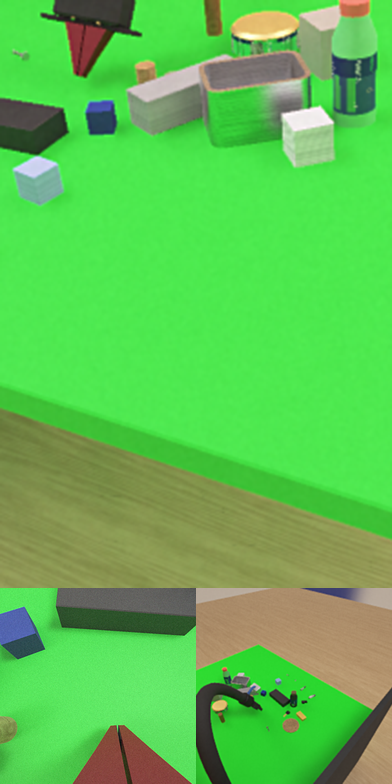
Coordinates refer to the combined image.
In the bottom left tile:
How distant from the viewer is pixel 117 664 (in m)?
0.150

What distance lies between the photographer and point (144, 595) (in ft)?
0.441

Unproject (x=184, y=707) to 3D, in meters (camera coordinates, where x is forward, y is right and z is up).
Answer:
(0.143, 0.086, -0.022)

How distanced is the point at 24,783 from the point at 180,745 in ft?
0.458

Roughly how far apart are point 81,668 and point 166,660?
90 mm

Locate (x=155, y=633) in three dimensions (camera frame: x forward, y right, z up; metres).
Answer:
(0.159, 0.063, 0.058)

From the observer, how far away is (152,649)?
0.156 m

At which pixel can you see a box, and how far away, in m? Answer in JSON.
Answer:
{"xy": [131, 609], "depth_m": 0.130}

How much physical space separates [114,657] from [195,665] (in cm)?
8.9

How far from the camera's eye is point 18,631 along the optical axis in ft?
0.398

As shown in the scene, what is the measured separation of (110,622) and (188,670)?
97 millimetres

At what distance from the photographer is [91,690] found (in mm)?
142

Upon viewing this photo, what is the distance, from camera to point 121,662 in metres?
0.151

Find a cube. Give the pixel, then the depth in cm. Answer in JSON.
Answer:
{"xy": [18, 633], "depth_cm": 12.1}

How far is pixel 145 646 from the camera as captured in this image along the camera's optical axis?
157 mm

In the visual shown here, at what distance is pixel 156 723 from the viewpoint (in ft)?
0.453
